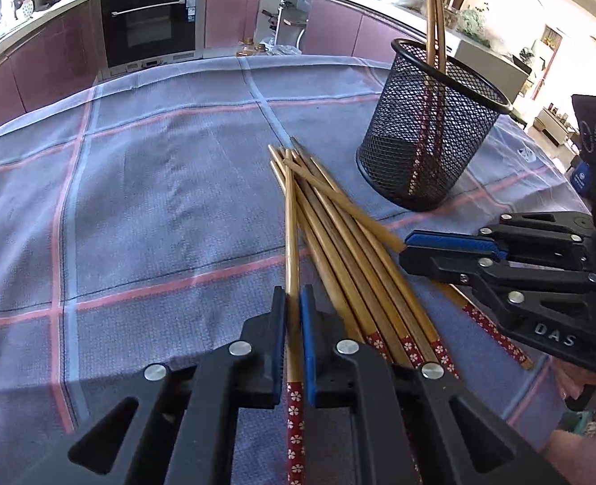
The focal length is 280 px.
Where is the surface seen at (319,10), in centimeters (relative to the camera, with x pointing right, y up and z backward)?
(10.7, 106.6, -94.2)

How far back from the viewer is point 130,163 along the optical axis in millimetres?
161

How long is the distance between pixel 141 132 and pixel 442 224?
0.798 ft

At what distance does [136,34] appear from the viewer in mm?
1373

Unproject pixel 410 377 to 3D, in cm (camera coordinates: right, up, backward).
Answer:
(3.5, -4.3, -7.5)

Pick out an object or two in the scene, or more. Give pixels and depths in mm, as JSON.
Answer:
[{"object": "table", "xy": [132, 203], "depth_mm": 146}]

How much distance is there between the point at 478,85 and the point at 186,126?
0.771ft

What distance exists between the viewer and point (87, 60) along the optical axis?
1.24 metres

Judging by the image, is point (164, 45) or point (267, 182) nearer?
point (267, 182)

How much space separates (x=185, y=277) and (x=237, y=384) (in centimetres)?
7.5

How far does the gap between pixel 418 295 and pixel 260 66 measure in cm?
27.7

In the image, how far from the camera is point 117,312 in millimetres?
111

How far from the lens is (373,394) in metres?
0.06

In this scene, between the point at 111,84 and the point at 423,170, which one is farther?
the point at 111,84

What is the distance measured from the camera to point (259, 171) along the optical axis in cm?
18.1

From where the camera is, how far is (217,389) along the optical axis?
2.55 inches

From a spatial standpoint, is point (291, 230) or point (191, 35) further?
point (191, 35)

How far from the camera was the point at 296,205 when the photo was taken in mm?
167
